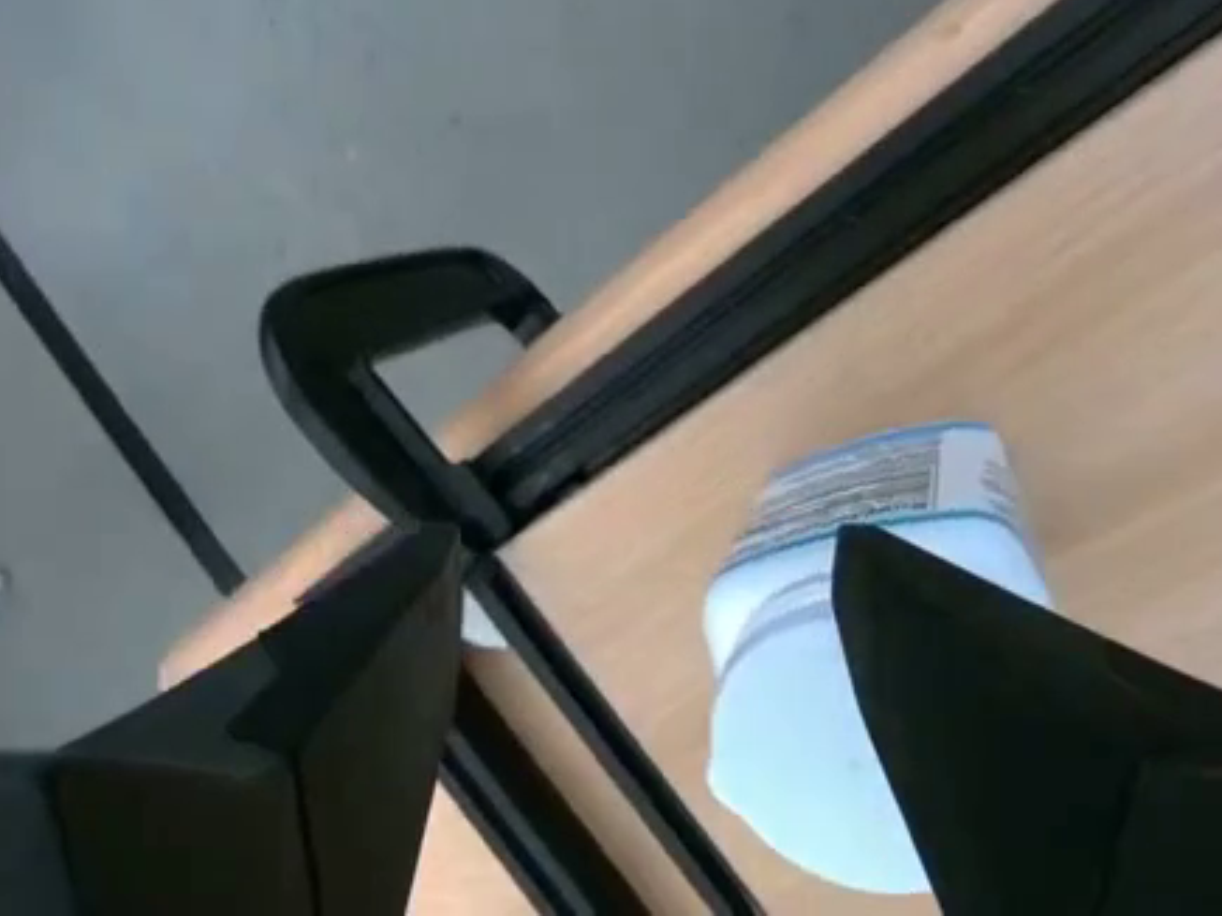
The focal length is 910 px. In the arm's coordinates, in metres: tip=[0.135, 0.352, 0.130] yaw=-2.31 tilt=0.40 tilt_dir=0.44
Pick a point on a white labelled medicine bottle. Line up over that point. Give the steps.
White labelled medicine bottle: pixel (799, 720)
Spot straight below the gripper: (762, 434)
Gap right in the image ≈ 0.019 m
Gap up in the image ≈ -0.018 m
Image right, in the arm's axes = (cos(yaw), sin(yaw)) = (cos(-2.31), sin(-2.31)) = (-0.674, -0.739)
Image up, in the arm's axes = (-sin(yaw), cos(yaw)) = (0.739, -0.674)
Move = gap right · image right + gap up · image up = 0.019 · (-0.674, -0.739) + (-0.018) · (0.739, -0.674) = (-0.026, -0.002) m
Target = tip + move = (0.135, 0.352) + (-0.026, -0.002) = (0.109, 0.350) m
Length of the move = √((-0.026)² + (-0.002)²) = 0.026 m
Lined up before the move (within 0.02 m)? 0.026 ≥ 0.02, so no
